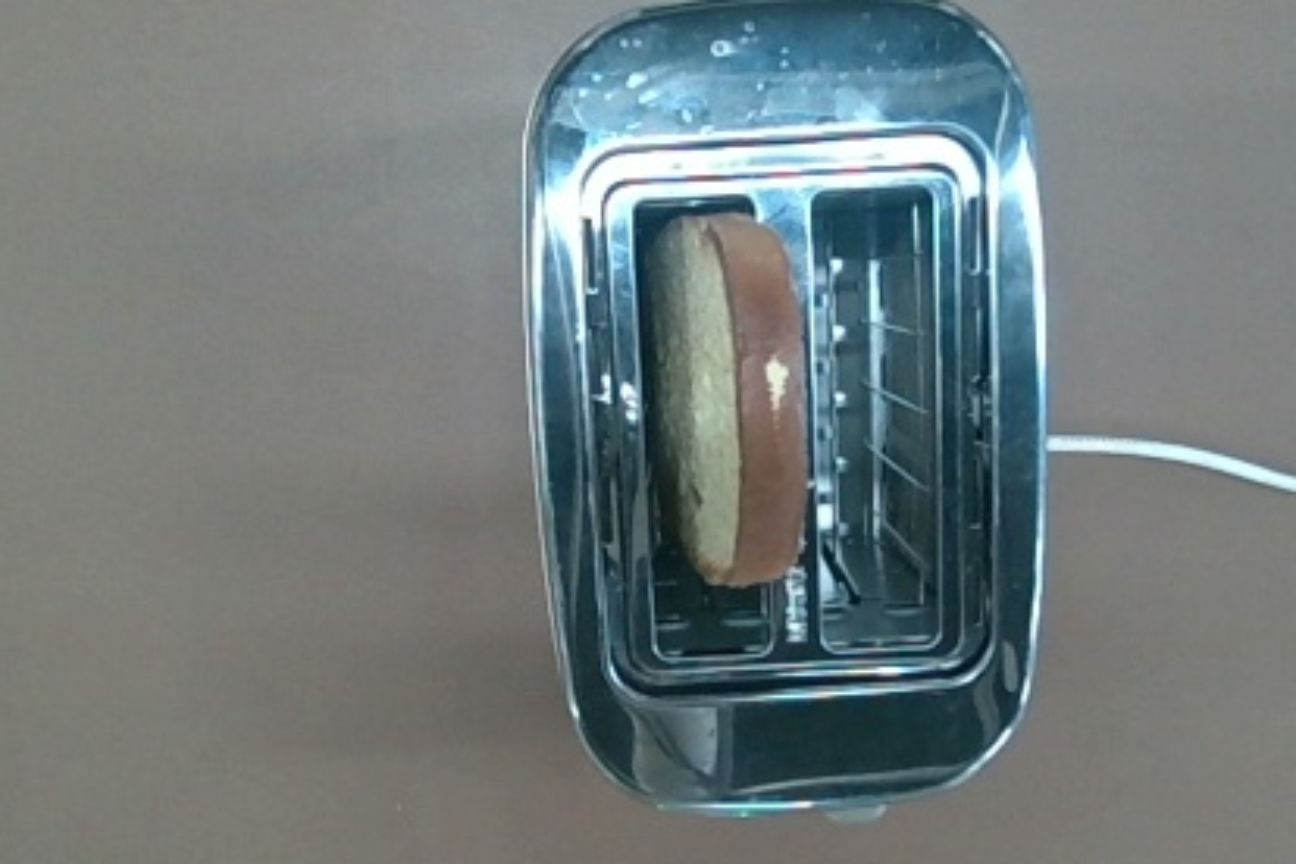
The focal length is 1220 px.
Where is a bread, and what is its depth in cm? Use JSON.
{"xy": [730, 392], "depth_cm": 31.9}
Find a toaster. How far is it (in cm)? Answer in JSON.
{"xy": [784, 76], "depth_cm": 34.7}
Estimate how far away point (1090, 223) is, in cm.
53.4
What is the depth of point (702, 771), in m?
0.382
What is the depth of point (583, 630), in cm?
37.7
